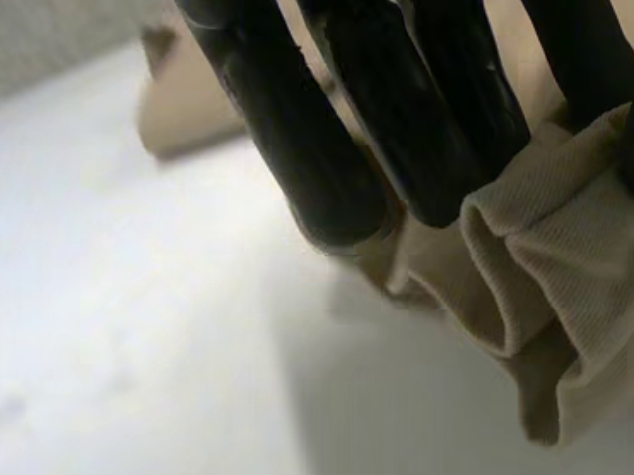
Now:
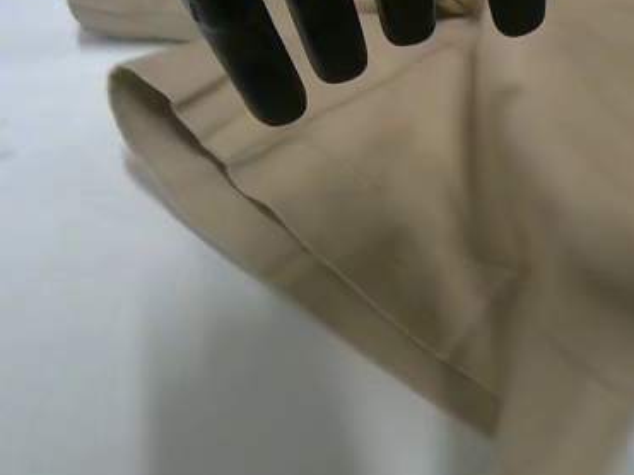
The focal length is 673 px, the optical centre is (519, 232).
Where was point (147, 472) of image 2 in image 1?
out of view
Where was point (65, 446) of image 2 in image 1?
out of view
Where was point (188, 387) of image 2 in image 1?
out of view
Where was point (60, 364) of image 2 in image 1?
out of view
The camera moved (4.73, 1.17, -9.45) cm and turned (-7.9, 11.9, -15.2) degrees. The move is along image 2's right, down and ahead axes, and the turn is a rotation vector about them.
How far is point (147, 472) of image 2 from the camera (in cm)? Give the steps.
In image 1: out of view, so can't triangulate
Estimated depth: about 27.1 cm
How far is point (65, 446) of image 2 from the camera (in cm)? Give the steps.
In image 1: out of view, so can't triangulate
Estimated depth: about 27.3 cm
